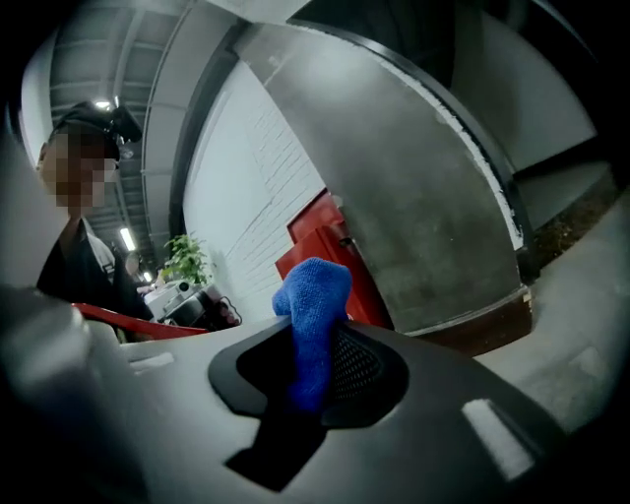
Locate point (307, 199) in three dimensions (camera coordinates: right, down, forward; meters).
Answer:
(-0.039, -0.252, 0.786)

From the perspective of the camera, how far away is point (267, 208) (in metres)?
0.990

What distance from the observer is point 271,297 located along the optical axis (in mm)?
1171

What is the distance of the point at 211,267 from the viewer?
1797mm

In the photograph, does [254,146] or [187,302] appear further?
[254,146]

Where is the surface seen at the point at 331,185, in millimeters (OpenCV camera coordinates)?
(52, -190, 449)

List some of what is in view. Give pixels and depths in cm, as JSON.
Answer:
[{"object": "cloth", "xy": [313, 314], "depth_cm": 7.9}]

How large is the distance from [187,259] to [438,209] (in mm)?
2014

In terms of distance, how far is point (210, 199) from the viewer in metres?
1.575

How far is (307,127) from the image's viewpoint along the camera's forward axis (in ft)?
1.484

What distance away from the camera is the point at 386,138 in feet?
1.066

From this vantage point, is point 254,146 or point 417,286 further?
point 254,146

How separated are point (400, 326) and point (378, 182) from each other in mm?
433

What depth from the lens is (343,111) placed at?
0.369 meters

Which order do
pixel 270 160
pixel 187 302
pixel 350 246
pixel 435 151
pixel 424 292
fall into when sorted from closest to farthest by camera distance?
pixel 187 302, pixel 435 151, pixel 424 292, pixel 350 246, pixel 270 160

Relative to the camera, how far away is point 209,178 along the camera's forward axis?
1530 millimetres

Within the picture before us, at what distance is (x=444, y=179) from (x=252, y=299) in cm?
160.4

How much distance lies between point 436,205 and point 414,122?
0.222 m
